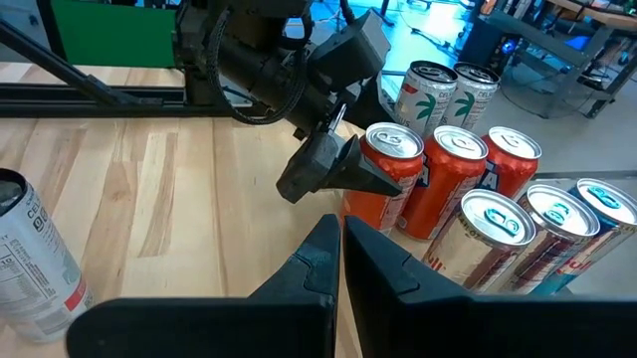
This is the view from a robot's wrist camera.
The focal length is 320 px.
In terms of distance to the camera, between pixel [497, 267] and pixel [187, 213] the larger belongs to pixel [187, 213].
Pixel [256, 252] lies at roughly 38.1cm from the camera.
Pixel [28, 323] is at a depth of 25.0cm.
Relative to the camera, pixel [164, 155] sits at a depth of 48.1cm.
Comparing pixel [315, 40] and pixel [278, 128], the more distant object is pixel [278, 128].
